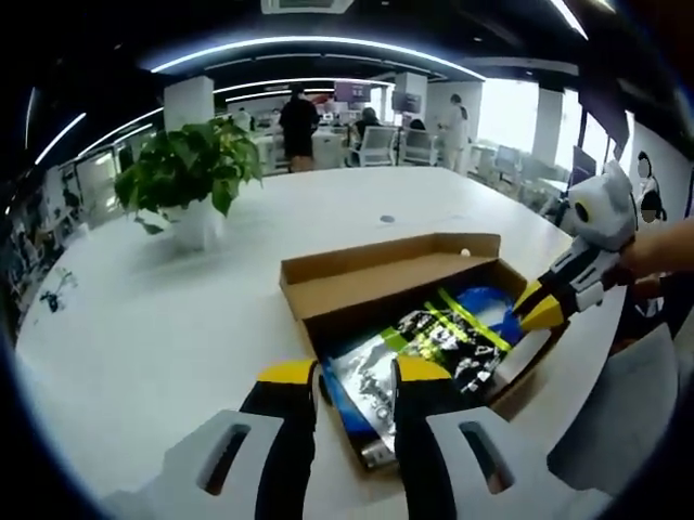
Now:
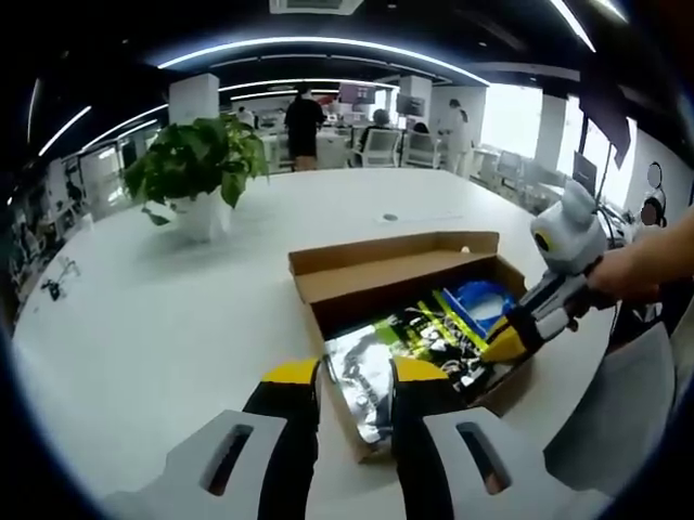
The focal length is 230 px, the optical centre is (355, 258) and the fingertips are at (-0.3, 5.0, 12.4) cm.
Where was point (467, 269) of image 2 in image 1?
[468, 275]
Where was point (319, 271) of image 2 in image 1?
[312, 279]
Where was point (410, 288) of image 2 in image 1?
[407, 297]
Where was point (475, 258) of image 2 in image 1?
[476, 263]
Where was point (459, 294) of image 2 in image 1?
[459, 301]
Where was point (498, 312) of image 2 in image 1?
[500, 319]
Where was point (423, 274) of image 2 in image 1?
[421, 283]
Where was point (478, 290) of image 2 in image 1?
[480, 297]
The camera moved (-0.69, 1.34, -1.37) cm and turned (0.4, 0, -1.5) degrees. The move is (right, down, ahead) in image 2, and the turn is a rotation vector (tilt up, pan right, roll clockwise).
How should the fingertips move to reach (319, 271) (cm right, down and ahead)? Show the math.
Same point in image 1: (312, 279)
Lens distortion: small
With the camera's turn undone = (312, 279) rotated by (-0.4, 0, 1.5) degrees = (311, 279)
Shift in x = 311 - 319 = -8 px, too small to triangulate
Estimated depth ≈ 37.4 cm
Right of the camera = (x - centre x) · depth / focal length = (319 - 355) · 37.4 / 230 = -5.9 cm
Down from the camera = (y - centre y) · depth / focal length = (271 - 258) · 37.4 / 230 = 2.1 cm
Offset = (right, down, depth) - fingertips = (-5.9, 2.1, 37.4) - (-0.3, 5.0, 12.4) = (-5.6, -2.9, 25.0) cm
Between the fingers? no
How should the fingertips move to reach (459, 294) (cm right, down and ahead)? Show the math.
Same point in image 1: (459, 301)
Lens distortion: too large to triangulate
Estimated depth ≈ 28.4 cm
Right of the camera ≈ 13.9 cm
Down from the camera ≈ 4.8 cm
Offset = (right, down, depth) - fingertips = (13.9, 4.8, 28.4) - (-0.3, 5.0, 12.4) = (14.2, -0.2, 16.0) cm
Between the fingers? no
